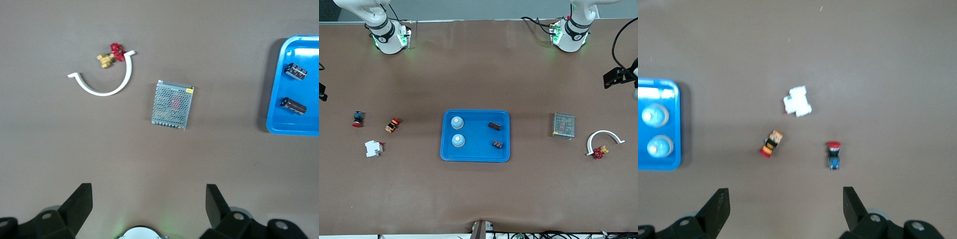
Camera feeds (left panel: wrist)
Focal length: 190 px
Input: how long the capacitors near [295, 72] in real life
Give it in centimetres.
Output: 5.3 cm
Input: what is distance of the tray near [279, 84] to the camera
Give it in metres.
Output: 0.543 m
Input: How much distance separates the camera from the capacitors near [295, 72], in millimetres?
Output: 503 mm
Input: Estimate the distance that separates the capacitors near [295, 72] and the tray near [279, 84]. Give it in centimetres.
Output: 5.1 cm
